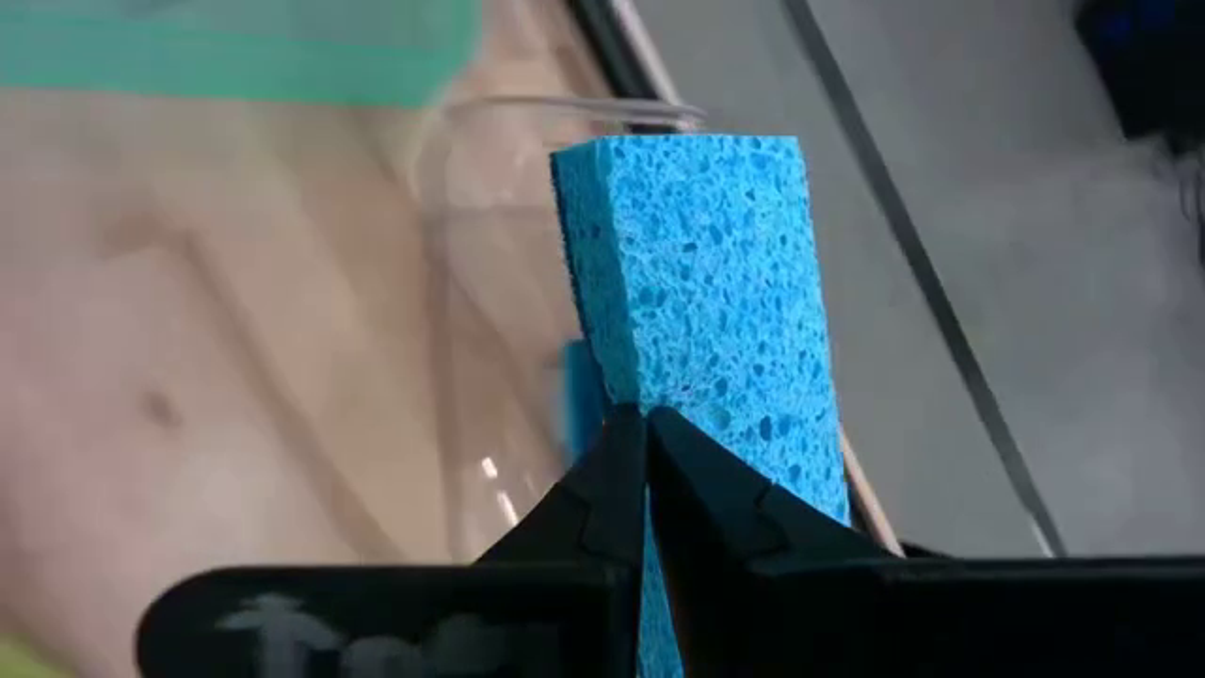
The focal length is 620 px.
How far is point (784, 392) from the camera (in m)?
0.12
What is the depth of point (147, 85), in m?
0.28
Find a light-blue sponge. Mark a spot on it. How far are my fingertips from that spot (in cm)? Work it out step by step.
Where the fingertips would meet: at (658, 443), depth ≈ 10.9 cm
Light-blue sponge: at (684, 206), depth ≈ 11.5 cm
Ahead = object depth − fingertip depth = 11.5 − 10.9 = 0.6 cm
Right of the fingertips ≈ 0.5 cm
Down from the fingertips ≈ -4.3 cm
Total distance = √(ahead² + right² + down²) = √(0.6² + 0.5² + (-4.3)²) = 4.4 cm
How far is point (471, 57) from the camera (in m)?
0.33
